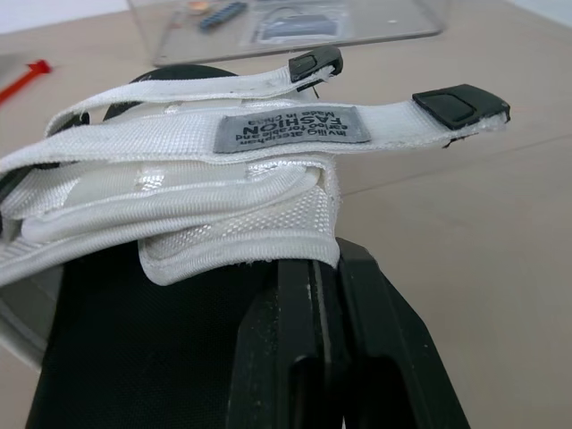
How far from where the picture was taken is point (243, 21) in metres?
0.387

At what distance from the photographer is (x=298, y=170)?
0.290 ft

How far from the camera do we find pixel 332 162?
0.093m

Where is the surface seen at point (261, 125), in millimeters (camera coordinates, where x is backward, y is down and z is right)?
(-100, -27, -7)

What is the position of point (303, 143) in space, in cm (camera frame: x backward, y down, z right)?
(-9.2, -2.0, 0.4)

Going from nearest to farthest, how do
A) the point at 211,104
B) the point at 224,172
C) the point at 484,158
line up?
the point at 224,172 < the point at 211,104 < the point at 484,158

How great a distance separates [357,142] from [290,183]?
2.3cm

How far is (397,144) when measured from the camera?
9.4 cm

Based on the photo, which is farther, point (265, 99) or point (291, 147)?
point (265, 99)

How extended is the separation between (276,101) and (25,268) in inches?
3.84

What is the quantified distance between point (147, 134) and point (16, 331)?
0.216 feet

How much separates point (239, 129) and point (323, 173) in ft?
0.094

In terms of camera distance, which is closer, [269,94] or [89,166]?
[89,166]

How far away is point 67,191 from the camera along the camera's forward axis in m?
0.089

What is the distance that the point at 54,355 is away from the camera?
0.098 meters

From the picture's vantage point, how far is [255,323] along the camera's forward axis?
0.203 feet

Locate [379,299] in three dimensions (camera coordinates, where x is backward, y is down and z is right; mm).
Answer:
(-65, 15, 17)

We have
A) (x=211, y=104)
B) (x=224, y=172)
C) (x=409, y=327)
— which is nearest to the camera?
(x=409, y=327)

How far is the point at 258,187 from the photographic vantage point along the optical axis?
0.276 ft

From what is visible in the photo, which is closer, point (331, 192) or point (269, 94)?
point (331, 192)

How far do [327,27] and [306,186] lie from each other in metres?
0.335

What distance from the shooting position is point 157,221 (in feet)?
0.272

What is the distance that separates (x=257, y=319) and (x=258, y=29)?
0.378 meters
